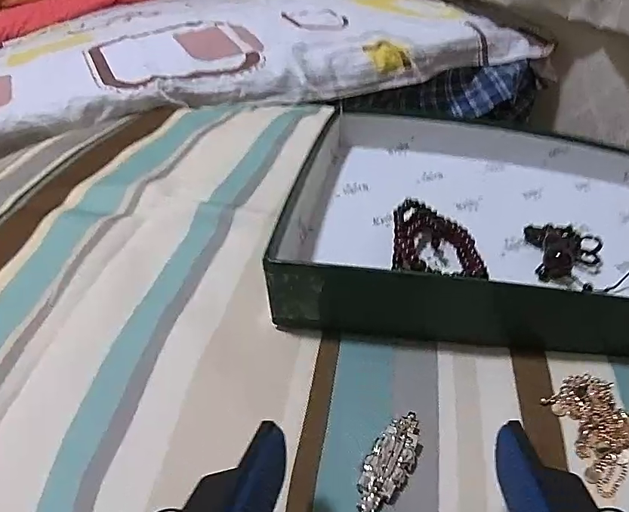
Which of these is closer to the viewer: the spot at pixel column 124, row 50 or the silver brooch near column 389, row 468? the silver brooch near column 389, row 468
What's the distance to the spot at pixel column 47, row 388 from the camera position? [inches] approximately 6.8 inches
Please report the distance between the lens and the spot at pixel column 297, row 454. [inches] approximately 5.9 inches
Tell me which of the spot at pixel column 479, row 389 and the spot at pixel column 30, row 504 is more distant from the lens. the spot at pixel column 479, row 389
